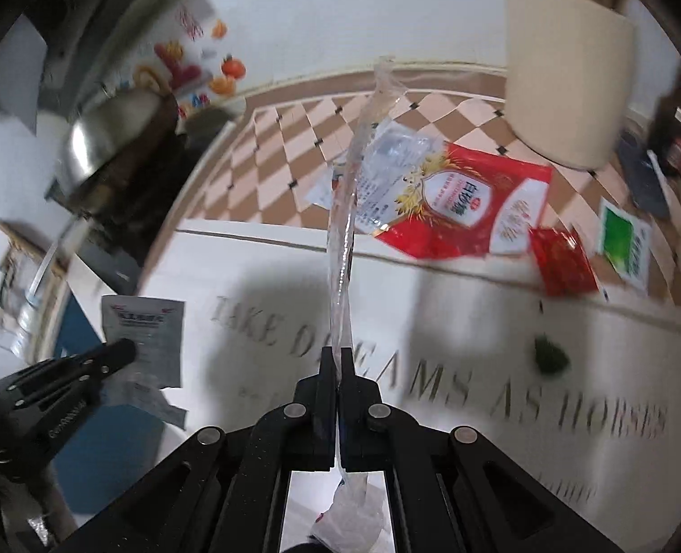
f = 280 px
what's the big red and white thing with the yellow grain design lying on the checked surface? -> It looks like a printed food packet.
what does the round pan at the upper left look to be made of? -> shiny metal
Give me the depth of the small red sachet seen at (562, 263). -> The small red sachet seen at (562, 263) lies at roughly 186 mm from the camera.
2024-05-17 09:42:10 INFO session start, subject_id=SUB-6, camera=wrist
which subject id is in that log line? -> The subject id is SUB-6.
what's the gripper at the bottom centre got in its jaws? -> a strip of clear plastic
